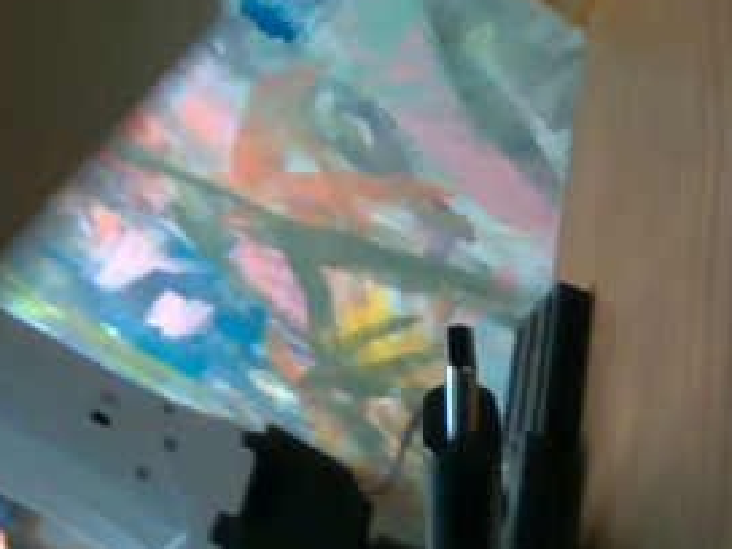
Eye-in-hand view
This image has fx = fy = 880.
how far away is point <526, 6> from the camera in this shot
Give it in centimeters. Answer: Somewhere near 80.6 centimeters.
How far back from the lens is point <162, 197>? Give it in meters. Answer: I'd say 1.162 meters.
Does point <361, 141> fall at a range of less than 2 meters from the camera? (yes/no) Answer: yes
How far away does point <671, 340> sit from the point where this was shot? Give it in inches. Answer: That's 15.4 inches.
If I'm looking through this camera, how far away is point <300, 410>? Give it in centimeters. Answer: Approximately 154.1 centimeters.
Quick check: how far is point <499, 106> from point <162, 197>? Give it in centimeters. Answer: roughly 48.2 centimeters
